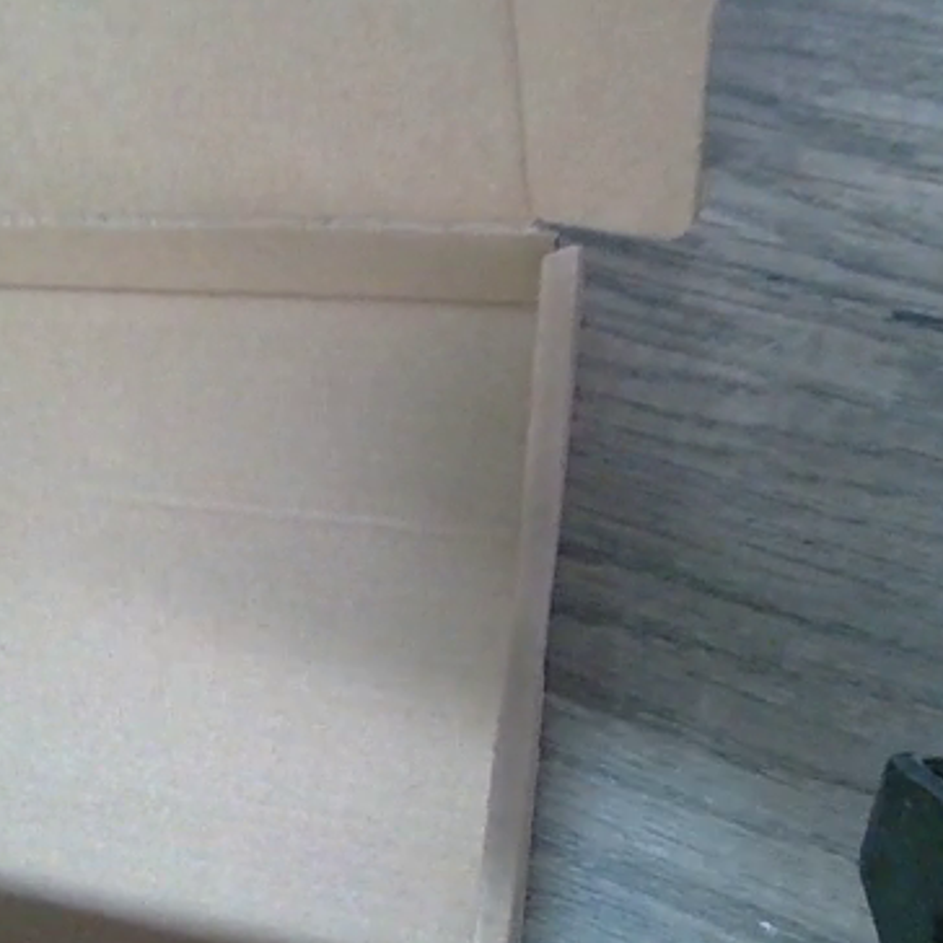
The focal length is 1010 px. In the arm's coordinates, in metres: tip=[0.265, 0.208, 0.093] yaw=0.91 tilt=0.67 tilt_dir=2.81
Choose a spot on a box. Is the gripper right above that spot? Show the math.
Box: at (91, 304)
Where the gripper would land: (519, 741)
Offset right in the image ≈ -0.086 m
Offset up in the image ≈ 0.084 m
Image right, in the arm's axes = (cos(yaw), sin(yaw)) = (cos(0.91), sin(0.91)) = (0.614, 0.790)
Image up, in the arm's axes = (-sin(yaw), cos(yaw)) = (-0.790, 0.614)
Move = offset right × image right + offset up × image up = -0.086 × (0.614, 0.790) + 0.084 × (-0.790, 0.614) = (-0.119, -0.016) m
Goal = tip + move = (0.265, 0.208) + (-0.119, -0.016) = (0.146, 0.192) m
Length of the move = √((-0.119)² + (-0.016)²) = 0.120 m
Lined up (within 0.02 m)? 0.120 ≥ 0.02, so no
